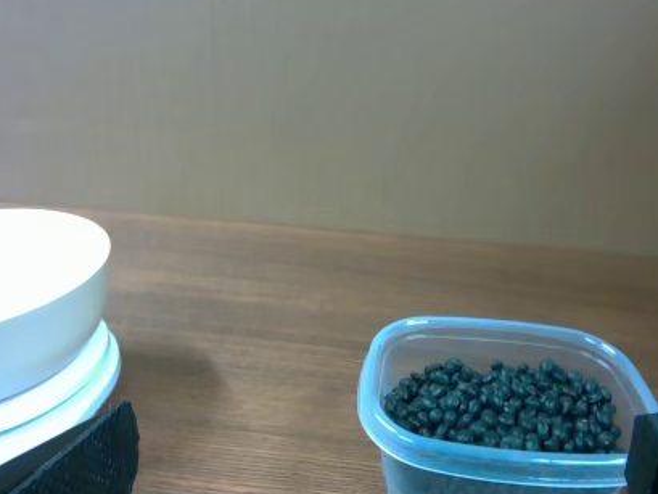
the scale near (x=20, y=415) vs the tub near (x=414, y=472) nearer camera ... tub
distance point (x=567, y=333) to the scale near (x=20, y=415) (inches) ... 13
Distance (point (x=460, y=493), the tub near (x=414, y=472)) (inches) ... 1
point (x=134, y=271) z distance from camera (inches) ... 22
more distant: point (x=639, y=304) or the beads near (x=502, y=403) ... point (x=639, y=304)
